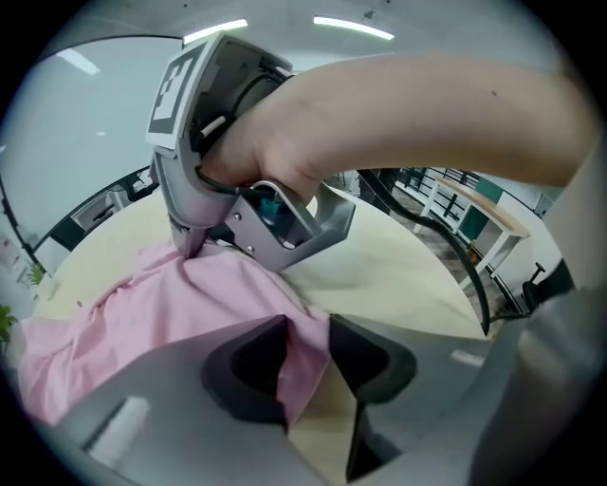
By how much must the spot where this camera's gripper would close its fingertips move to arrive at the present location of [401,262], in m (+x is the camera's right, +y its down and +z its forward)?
(0.118, -0.031, 0.057)

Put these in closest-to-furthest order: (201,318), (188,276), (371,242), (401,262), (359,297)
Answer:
(201,318), (188,276), (359,297), (401,262), (371,242)

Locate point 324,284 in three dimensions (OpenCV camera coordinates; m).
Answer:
(0.020, 0.039, 0.142)

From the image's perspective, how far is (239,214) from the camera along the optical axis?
0.093m

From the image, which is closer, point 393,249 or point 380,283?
point 380,283

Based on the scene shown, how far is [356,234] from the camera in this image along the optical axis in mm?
208

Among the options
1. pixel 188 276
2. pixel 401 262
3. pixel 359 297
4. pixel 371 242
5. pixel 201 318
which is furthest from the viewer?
pixel 371 242

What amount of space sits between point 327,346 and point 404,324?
8.9cm

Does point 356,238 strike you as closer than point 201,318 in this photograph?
No

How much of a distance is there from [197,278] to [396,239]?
259 mm

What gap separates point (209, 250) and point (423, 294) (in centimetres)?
24.9

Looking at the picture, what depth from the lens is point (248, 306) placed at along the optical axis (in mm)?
93

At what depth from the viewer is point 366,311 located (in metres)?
0.120

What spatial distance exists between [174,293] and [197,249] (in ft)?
0.192

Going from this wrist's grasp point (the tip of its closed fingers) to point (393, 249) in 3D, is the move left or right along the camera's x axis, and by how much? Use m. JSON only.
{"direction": "right", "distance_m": 0.117}

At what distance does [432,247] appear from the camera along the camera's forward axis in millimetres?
1569

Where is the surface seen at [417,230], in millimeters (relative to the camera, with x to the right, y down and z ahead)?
(1656, -231, 1793)

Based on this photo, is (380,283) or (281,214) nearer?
(281,214)

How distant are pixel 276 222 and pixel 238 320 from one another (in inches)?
2.83

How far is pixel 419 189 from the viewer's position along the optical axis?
2.417 meters

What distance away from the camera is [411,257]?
174mm

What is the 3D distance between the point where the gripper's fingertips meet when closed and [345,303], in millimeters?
34

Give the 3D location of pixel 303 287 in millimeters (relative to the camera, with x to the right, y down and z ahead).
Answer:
(-1, 41, 139)

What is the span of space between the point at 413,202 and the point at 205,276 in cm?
364.4

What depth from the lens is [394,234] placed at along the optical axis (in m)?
0.213

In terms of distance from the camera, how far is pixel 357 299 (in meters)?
0.130

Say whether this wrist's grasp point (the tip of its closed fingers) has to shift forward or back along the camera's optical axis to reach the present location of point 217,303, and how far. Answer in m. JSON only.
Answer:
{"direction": "back", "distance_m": 0.019}
